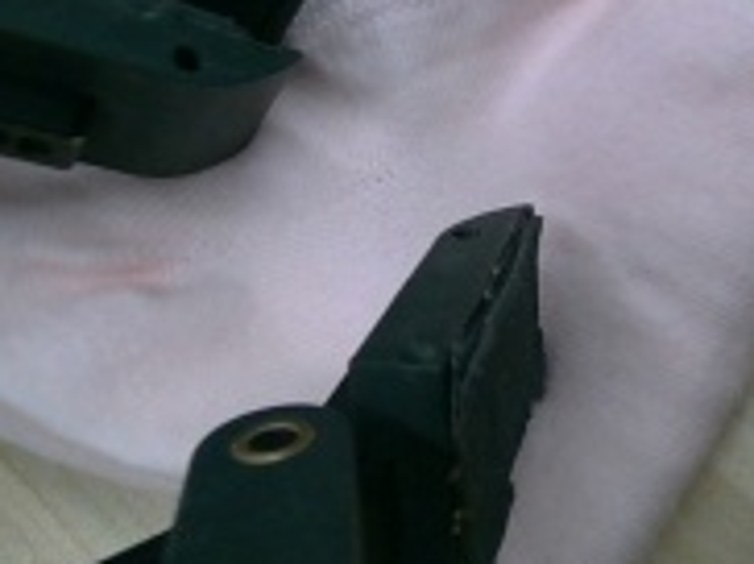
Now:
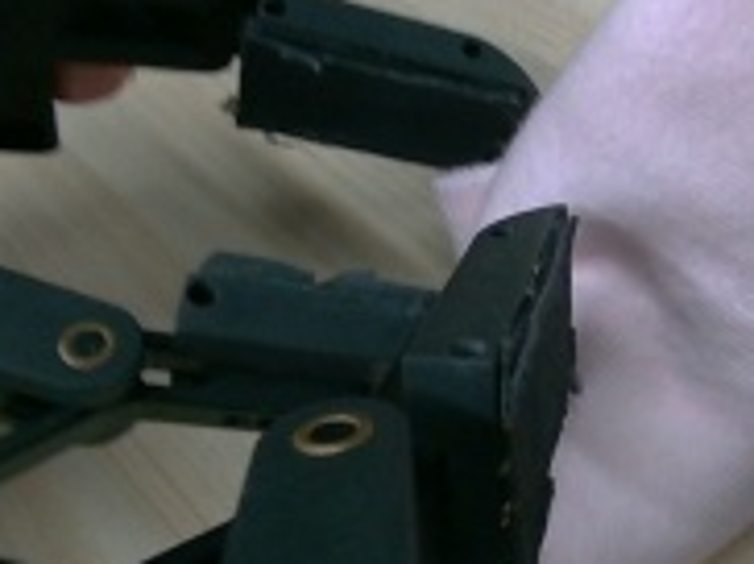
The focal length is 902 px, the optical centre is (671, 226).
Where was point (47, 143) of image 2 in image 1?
moved
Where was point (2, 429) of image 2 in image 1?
moved
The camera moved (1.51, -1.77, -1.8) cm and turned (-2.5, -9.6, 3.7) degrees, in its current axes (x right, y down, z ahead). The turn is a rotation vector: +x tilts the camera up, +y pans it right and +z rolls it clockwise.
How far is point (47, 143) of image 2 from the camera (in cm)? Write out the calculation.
In image 1: it moved, so can't triangulate
Depth ≈ 13.7 cm
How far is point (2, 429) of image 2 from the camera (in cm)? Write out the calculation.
In image 1: it moved, so can't triangulate
Depth ≈ 9.1 cm
